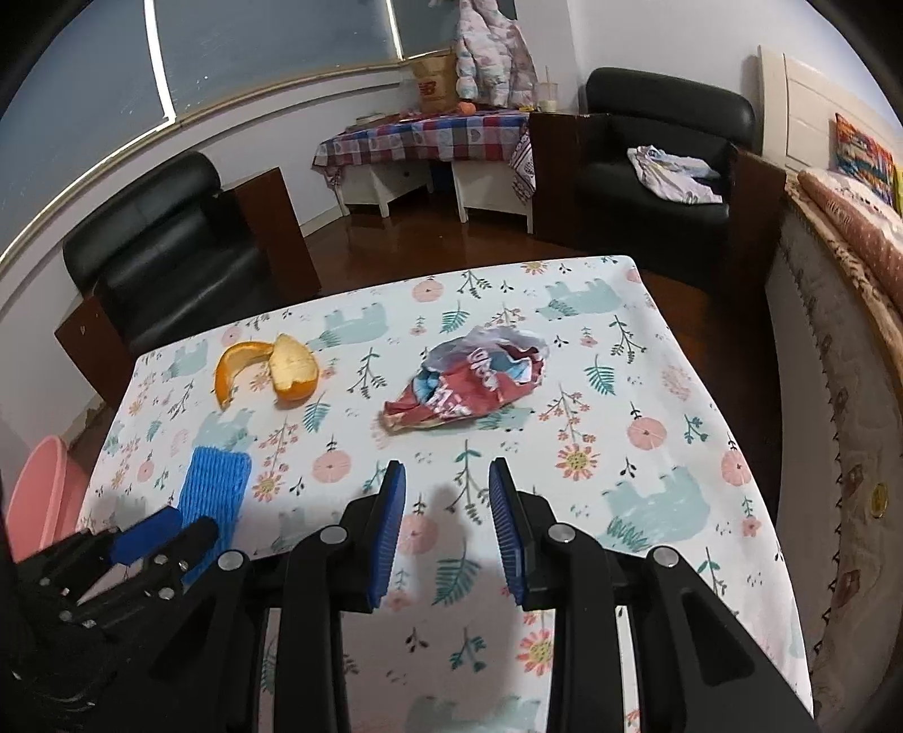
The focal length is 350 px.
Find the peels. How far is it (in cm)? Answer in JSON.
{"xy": [296, 369], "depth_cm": 22.1}
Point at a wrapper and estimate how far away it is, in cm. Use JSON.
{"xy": [469, 380], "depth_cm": 17.1}
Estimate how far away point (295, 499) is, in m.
0.168
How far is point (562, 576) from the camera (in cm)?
6.7
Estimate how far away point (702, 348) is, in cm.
80.8
